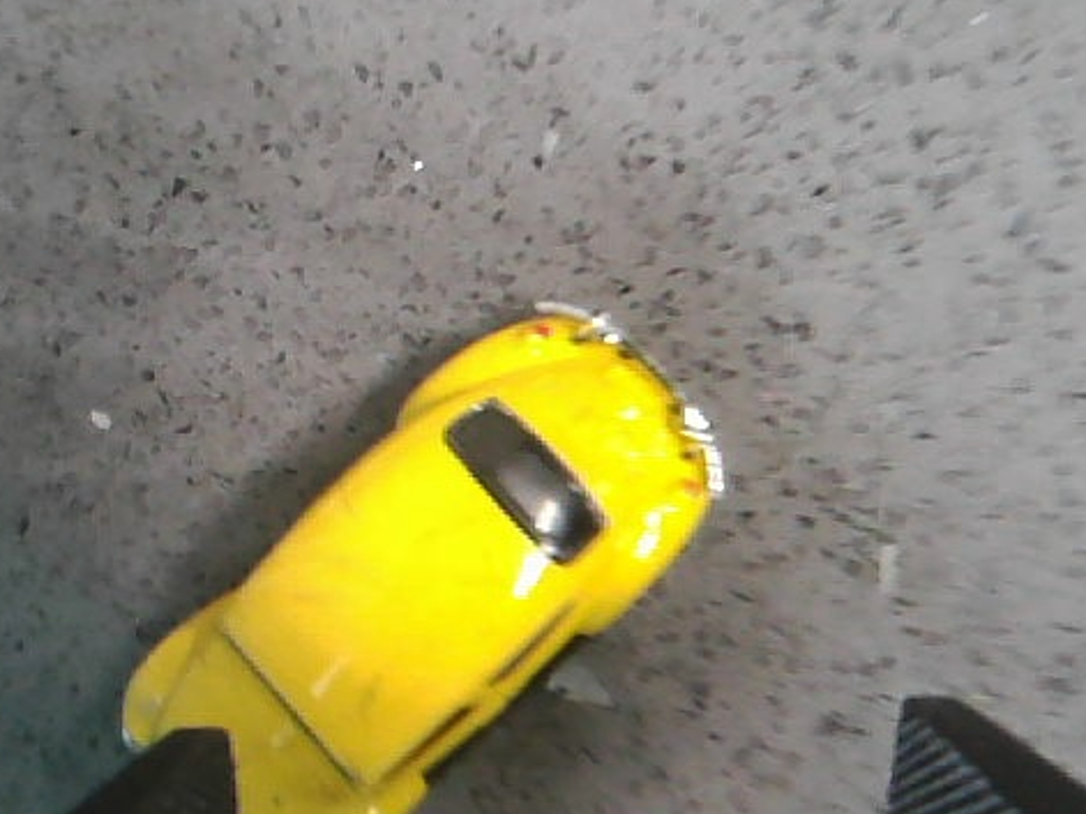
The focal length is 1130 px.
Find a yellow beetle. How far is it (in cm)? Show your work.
Pixel: (543, 476)
Endpoints: (325, 493), (520, 690)
Size in the image = sqrt((520 - 325)^2 + (690 - 493)^2) = 277 px
Actual size ≈ 4.3 cm
Distance = focal length * actual size / size in the image = 1130 * 4.3 / 277 = 17.5 cm
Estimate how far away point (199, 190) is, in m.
0.21
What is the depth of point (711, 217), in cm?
19.6
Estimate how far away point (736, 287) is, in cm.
19.6
